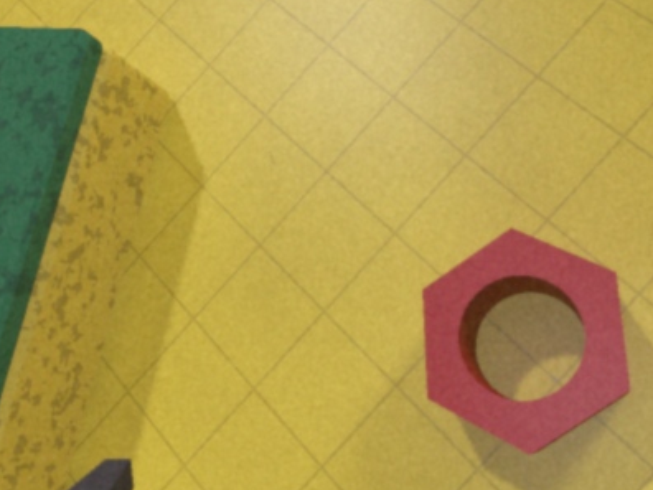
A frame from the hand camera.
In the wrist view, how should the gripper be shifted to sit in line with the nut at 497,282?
right: 1.2 centimetres, then up: 1.9 centimetres

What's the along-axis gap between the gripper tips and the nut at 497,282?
approximately 2.7 centimetres

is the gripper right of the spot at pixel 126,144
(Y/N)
Y

